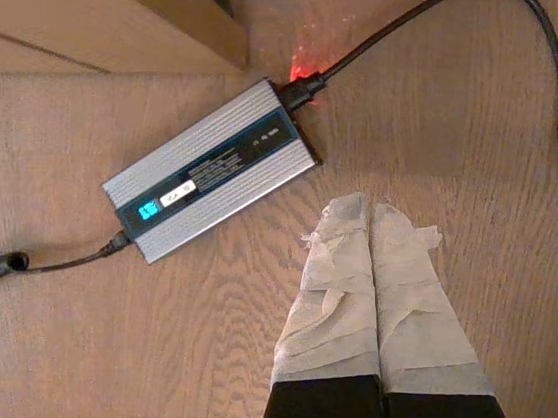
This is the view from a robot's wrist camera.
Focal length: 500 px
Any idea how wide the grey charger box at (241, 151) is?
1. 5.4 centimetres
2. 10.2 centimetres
2
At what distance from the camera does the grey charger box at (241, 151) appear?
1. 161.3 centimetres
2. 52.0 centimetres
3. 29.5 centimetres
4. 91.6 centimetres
2
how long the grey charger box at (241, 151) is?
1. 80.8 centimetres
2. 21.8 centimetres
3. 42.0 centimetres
2
